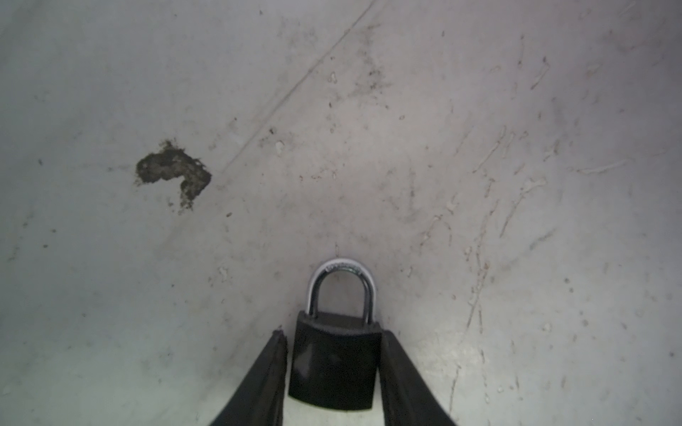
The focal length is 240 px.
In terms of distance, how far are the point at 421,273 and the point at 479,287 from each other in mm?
23

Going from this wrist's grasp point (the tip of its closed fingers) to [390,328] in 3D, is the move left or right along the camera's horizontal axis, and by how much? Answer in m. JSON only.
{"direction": "right", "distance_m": 0.023}

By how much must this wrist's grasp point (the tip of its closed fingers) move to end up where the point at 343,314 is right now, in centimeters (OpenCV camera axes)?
(0.4, -1.1, 0.3)

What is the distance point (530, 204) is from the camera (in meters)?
0.093

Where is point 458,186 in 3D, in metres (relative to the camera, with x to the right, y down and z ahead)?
(0.048, -0.009, 0.094)

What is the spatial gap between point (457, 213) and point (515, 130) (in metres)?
0.037

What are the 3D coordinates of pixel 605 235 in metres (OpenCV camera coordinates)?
(0.103, 0.009, 0.092)

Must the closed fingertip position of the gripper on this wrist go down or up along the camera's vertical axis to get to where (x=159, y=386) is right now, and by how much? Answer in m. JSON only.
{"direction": "down", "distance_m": 0.020}

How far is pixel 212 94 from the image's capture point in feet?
0.322

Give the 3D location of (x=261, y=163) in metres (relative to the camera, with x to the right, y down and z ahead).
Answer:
(-0.030, -0.018, 0.098)

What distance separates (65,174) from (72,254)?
32mm

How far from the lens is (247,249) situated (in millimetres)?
99

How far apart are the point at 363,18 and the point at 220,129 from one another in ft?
0.231

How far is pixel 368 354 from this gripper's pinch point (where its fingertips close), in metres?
0.015

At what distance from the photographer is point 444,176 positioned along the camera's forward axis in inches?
3.71

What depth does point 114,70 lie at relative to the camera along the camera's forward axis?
100mm

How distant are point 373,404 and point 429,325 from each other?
1.51 inches

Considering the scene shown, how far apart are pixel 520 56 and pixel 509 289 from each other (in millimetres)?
84

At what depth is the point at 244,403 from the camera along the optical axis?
0.062 metres

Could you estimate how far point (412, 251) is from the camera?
96 millimetres

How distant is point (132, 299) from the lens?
0.102m

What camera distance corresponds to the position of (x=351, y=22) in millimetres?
95
